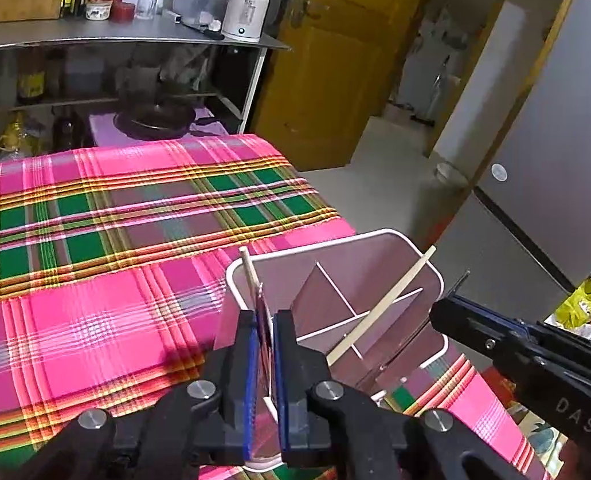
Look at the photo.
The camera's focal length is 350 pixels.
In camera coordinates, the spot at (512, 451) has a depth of 29.4 cm.
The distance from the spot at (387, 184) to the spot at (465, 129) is 108.0 cm.
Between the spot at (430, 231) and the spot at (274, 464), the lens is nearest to the spot at (274, 464).
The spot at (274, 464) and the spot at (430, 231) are 195.4 cm apart.
